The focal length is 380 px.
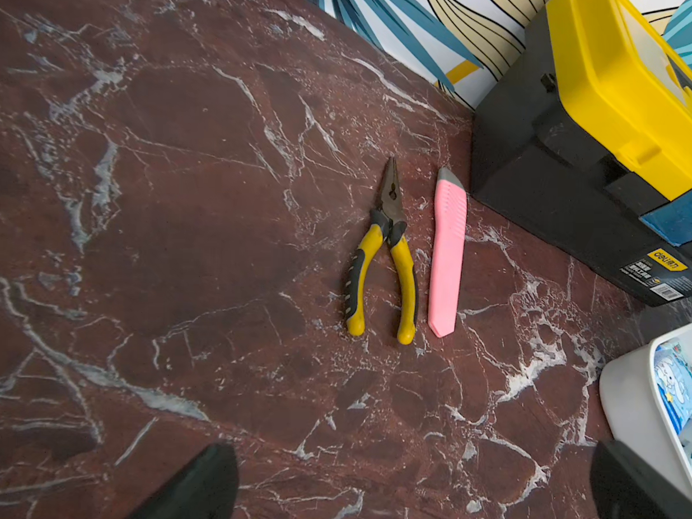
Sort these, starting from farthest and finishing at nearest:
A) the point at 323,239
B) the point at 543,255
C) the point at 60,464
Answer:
the point at 543,255 > the point at 323,239 > the point at 60,464

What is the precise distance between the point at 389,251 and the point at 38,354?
209 millimetres

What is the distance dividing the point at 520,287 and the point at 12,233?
36.8cm

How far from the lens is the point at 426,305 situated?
30.1 cm

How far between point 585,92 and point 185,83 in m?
0.29

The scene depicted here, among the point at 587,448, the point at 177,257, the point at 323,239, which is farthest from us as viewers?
the point at 587,448

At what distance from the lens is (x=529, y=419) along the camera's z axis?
0.30 metres

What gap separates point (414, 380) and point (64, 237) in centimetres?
22.0

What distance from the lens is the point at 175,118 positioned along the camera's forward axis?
0.28 meters

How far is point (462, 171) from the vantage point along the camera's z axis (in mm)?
391

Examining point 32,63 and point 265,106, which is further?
point 265,106

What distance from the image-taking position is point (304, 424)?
233mm

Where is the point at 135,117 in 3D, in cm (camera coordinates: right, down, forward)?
(-13.0, -8.5, 26.5)

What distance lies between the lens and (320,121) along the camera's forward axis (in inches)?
13.01

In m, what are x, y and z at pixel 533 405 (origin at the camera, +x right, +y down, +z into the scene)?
(0.163, 0.118, 0.306)

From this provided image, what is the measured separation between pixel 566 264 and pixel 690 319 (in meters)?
0.30

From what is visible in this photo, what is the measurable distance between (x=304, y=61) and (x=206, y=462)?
33.4 cm

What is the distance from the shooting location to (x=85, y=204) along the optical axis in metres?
0.23

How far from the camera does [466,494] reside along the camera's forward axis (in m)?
0.25

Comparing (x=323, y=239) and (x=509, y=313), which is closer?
(x=323, y=239)

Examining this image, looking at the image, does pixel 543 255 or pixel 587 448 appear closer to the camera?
pixel 587 448

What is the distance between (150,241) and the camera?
24.0 centimetres

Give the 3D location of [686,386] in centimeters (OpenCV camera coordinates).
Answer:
(37.3, 13.2, 35.8)
